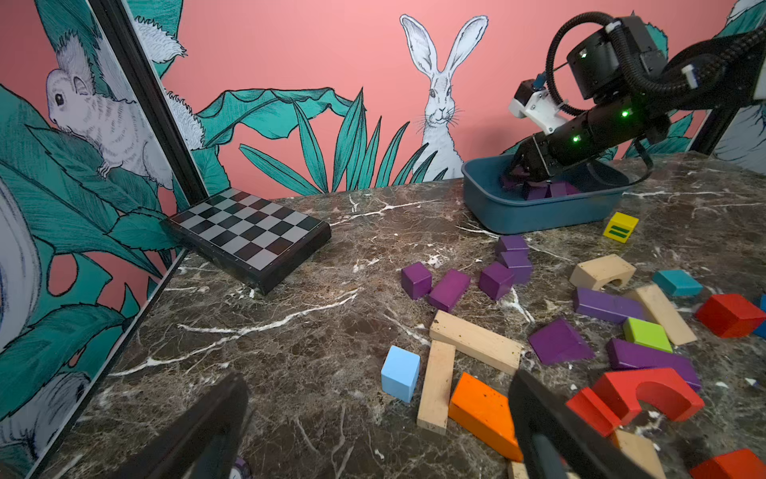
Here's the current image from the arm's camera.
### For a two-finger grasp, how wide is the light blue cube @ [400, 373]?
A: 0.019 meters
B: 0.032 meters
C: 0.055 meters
B

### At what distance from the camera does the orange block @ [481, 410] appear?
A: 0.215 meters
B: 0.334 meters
A

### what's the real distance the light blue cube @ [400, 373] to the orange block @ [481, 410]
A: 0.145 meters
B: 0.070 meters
B

